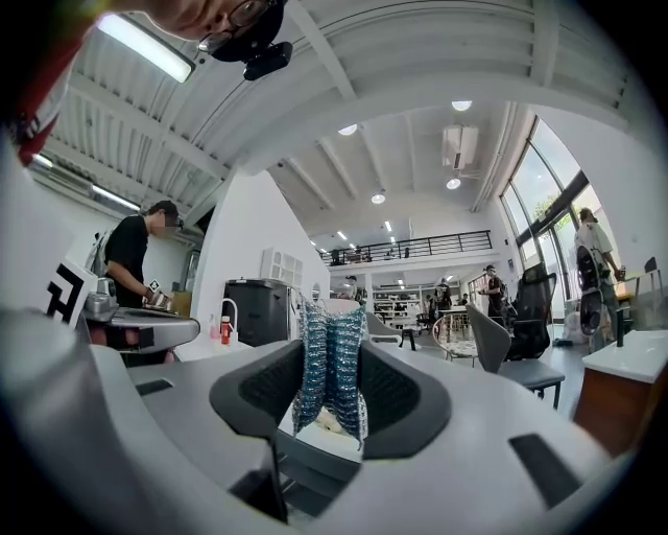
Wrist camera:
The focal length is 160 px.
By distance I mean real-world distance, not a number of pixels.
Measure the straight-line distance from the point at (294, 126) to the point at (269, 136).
34.0 centimeters
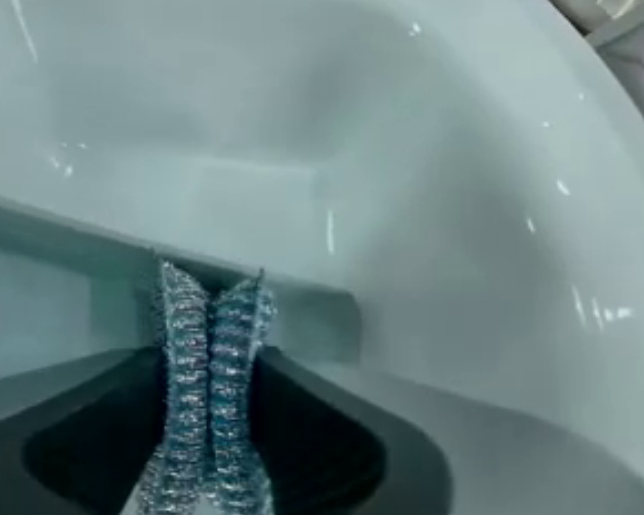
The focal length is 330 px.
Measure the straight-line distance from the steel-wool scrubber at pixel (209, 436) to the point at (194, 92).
15.9 centimeters
